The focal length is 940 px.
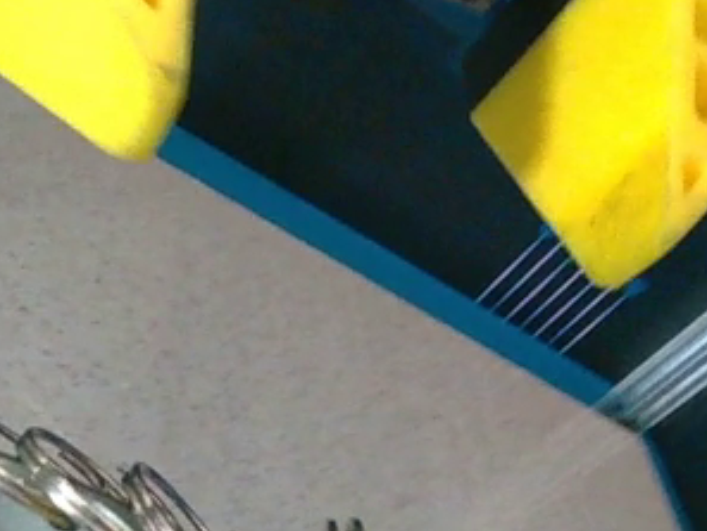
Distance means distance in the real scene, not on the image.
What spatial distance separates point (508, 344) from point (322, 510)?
385 millimetres

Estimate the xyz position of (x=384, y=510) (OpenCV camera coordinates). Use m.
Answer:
(0.018, 0.141, 0.526)

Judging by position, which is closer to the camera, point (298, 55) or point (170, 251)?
point (170, 251)

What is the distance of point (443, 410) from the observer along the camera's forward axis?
25.72 inches

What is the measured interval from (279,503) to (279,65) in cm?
34.7

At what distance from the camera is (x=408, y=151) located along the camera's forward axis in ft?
2.434

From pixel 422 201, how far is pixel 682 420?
1.128 feet

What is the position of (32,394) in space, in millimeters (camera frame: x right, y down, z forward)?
(-146, 59, 417)

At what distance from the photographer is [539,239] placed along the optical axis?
0.801 metres

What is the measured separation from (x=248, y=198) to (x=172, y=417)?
10.32 inches

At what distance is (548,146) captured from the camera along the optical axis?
0.168m

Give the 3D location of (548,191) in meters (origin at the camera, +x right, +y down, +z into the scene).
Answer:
(0.034, -0.013, 0.164)

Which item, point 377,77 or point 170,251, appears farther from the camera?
point 377,77

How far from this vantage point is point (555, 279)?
2.722 feet

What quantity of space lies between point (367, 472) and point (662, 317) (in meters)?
0.436

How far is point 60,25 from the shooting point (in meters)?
0.104

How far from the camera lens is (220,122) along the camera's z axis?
0.714 m

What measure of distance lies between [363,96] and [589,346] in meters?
0.340

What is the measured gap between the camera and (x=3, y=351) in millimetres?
423

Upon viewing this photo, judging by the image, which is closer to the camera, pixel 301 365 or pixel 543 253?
pixel 301 365

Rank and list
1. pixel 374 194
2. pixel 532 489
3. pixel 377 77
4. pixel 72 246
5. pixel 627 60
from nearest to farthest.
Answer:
pixel 627 60, pixel 72 246, pixel 532 489, pixel 377 77, pixel 374 194

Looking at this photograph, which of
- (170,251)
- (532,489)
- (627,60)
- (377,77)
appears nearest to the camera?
(627,60)

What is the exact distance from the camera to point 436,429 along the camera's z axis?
0.627 metres
